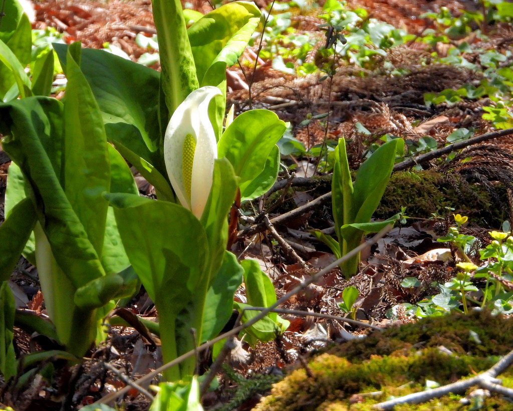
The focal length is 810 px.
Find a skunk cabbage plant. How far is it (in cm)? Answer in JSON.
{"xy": [358, 199], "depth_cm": 102.8}
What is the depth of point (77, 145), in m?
0.748
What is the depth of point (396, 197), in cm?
125.1
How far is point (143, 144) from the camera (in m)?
0.854
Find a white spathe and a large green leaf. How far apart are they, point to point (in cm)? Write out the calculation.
White spathe: pixel (201, 152), depth: about 77.2 cm
Large green leaf: pixel (84, 153), depth: about 74.6 cm
Offset in the image plane: about 10.5 cm
Depth offset = 77.2 - 74.6 = 2.6 cm
Total distance = sqrt(offset in the image plane^2 + depth offset^2) = sqrt(10.5^2 + 2.6^2) = 10.8 cm
